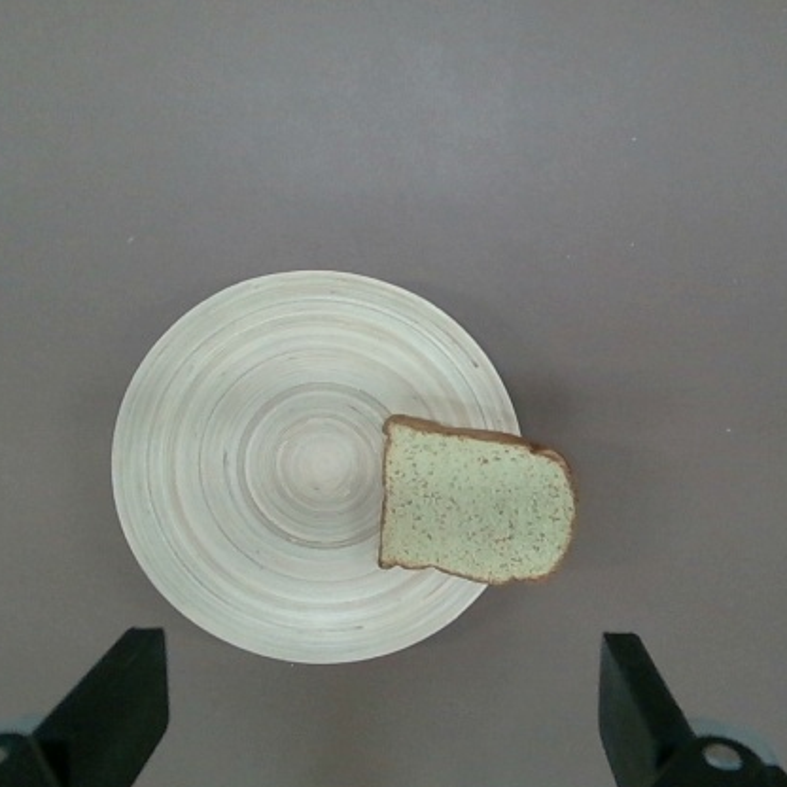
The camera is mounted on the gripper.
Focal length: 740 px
right or left: where does the plate located at 258,407 have to go to get to the bread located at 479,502?

right

Would the fingertips undershoot the plate located at 258,407 if the gripper advanced 0.2 meters? Reply YES or NO.

YES

